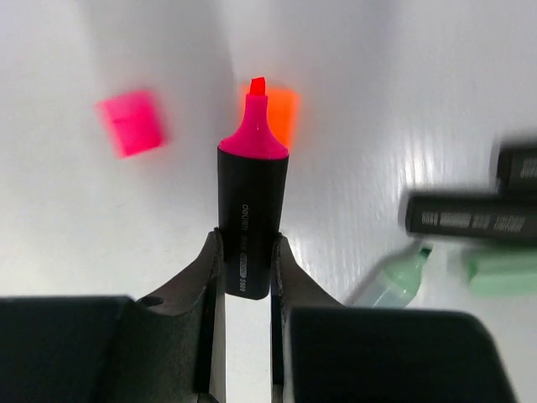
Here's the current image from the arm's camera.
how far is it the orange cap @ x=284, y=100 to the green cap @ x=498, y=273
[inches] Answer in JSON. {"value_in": 5.7}
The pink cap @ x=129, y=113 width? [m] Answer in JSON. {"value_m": 0.027}
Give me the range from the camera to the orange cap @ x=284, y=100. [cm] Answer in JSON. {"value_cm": 16.3}
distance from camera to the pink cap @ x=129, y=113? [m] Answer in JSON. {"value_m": 0.174}
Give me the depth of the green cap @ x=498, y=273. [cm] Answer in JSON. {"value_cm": 17.2}
